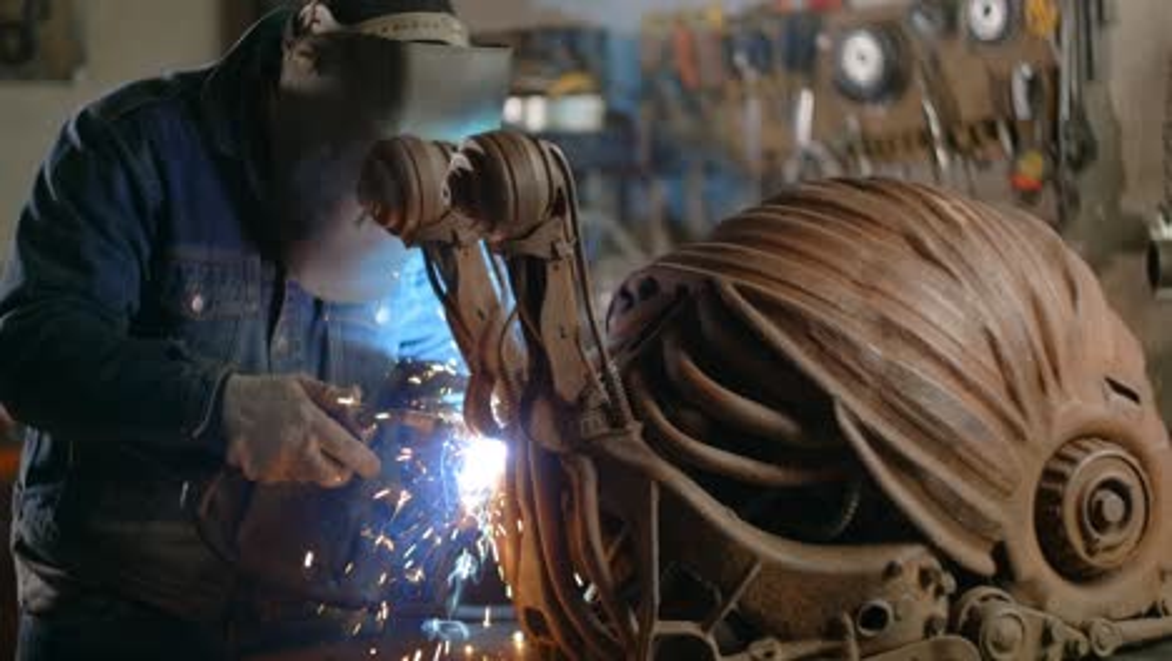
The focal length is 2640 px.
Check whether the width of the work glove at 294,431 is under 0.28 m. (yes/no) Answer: yes
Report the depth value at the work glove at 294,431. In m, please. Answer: 2.82 m
